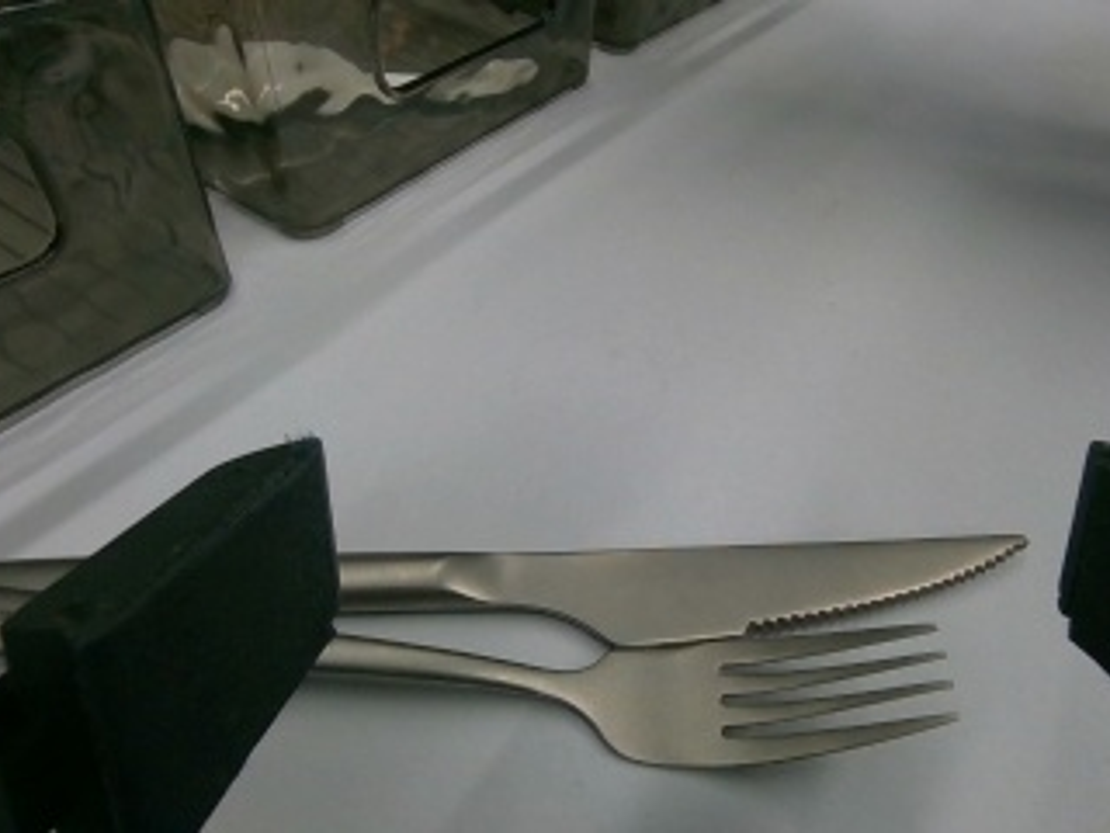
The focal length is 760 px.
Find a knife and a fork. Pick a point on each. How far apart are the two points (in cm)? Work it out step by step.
Knife: pixel (650, 598), depth ≈ 15.5 cm
Fork: pixel (685, 702), depth ≈ 14.1 cm
Gap across the image ≈ 1.8 cm
Depth gap = 15.5 - 14.1 = 1.4 cm
Straight-line distance = √(gap across the image² + depth gap²) = √(1.8² + 1.4²) = 2.3 cm
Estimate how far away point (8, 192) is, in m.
0.208
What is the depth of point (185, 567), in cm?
6.1
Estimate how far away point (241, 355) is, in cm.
18.8
